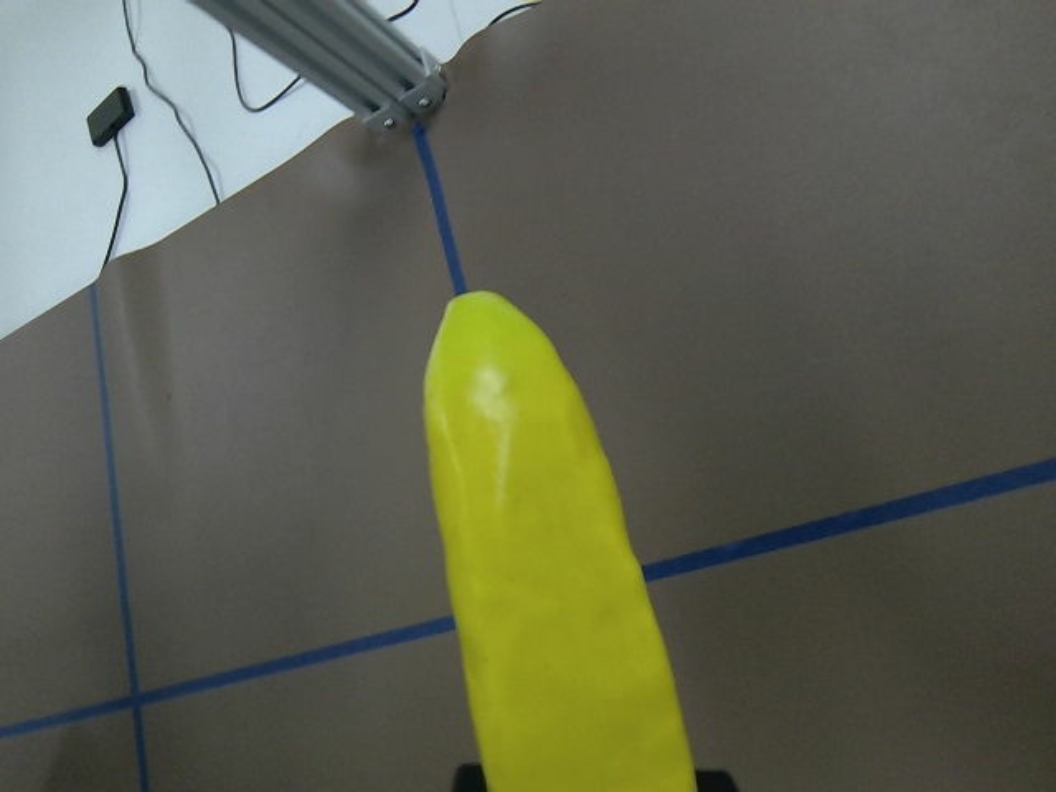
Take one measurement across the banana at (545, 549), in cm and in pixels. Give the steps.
Actual span ≈ 3.4 cm
Edges: (447, 572), (626, 531)
Span in the image = √((626 - 447)² + (572 - 531)²) = 184 px
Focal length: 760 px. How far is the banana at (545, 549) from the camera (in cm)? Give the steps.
Depth = focal length · actual span / span in the image = 760 · 3.4 / 184 = 14.0 cm
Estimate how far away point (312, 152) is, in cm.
62.7
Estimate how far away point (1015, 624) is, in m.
0.364
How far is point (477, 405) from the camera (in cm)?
14.5
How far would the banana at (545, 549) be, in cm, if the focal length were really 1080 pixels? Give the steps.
Depth = focal length · actual span / span in the image = 1080 · 3.4 / 184 = 20.0 cm
